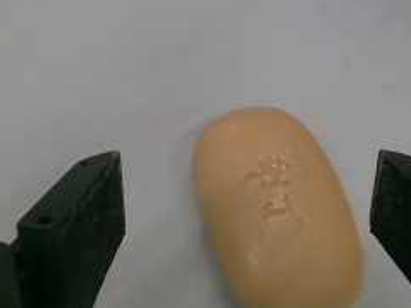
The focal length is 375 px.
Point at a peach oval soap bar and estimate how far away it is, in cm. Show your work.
Position in the image: (277, 215)
Opposite edges: (209, 241), (344, 196)
Size in pixels = √((344 - 209)² + (241 - 196)²) = 142 px
Physical size ≈ 5.5 cm
Distance = focal length · physical size / size in pixels = 375 · 5.5 / 142 = 14.5 cm
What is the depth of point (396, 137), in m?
0.179
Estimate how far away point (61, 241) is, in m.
0.066
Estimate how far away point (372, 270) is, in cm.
15.0
